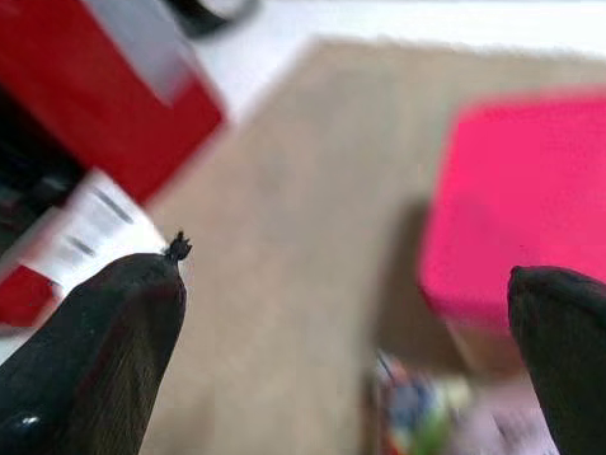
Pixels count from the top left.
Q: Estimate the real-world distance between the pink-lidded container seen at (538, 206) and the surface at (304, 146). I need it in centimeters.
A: 20.3
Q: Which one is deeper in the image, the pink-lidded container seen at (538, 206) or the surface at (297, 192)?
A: surface at (297, 192)
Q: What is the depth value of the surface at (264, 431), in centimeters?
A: 23.4
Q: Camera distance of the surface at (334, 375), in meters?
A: 0.236
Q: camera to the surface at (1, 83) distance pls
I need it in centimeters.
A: 27.2
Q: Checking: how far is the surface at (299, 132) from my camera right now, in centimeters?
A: 36.8
